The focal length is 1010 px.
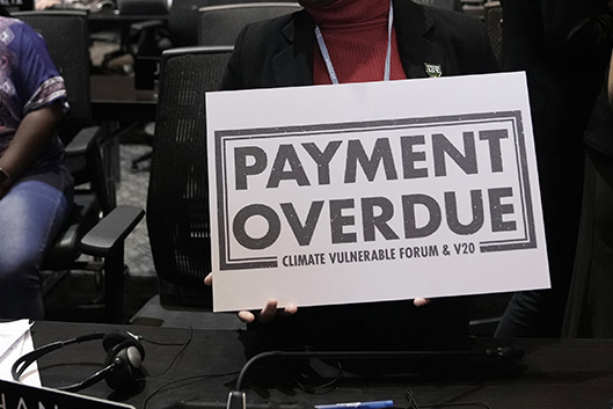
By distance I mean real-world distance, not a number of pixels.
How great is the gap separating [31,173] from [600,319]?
5.24 feet

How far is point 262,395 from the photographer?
1.33 m

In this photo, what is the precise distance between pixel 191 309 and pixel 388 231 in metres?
1.09

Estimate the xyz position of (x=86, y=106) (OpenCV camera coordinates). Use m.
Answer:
(-0.70, -0.31, 3.20)

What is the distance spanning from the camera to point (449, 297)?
143 centimetres

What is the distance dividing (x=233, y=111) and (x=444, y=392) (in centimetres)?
46

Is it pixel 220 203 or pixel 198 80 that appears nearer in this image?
pixel 220 203

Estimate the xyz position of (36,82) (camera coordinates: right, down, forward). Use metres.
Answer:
(-0.76, -0.34, 2.84)

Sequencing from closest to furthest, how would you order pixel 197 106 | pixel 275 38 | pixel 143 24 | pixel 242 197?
pixel 242 197 → pixel 275 38 → pixel 197 106 → pixel 143 24

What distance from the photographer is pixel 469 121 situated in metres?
1.34

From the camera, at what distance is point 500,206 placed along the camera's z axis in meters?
1.33

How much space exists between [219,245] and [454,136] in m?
0.34

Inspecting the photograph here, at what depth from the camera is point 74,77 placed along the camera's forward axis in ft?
10.4

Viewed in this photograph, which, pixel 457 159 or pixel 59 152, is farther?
pixel 59 152

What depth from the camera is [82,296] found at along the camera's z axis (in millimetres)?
3796

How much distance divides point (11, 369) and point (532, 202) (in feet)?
2.40

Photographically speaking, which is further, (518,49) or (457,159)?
(518,49)

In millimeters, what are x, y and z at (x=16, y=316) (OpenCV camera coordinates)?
(-759, 293, 2684)

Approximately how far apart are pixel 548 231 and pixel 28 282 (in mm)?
1381

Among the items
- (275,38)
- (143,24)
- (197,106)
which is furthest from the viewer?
(143,24)

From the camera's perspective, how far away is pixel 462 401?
1.31 metres

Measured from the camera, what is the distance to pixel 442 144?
1333 mm

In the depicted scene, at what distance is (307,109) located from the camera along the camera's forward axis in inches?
52.4
